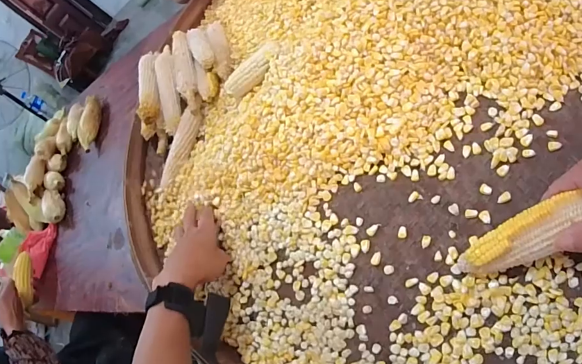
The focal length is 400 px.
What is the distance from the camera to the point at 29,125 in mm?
2785

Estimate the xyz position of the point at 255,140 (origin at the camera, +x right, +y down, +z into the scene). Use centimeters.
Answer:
(-5.3, -6.0, 57.8)

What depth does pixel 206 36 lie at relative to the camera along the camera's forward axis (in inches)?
30.48

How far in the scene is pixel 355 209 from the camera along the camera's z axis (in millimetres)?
468

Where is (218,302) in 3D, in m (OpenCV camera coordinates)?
(-0.090, 0.145, 0.455)

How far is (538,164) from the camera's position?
1.141ft

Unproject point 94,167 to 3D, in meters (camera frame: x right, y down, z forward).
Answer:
(-0.581, -0.031, 1.054)

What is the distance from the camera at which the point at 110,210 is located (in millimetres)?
885

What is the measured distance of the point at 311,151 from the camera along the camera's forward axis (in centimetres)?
51.4

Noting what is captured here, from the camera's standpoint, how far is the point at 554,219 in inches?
11.22

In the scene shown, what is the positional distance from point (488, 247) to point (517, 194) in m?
0.08

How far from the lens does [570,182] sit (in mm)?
277

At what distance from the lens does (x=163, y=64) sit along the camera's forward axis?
29.83 inches
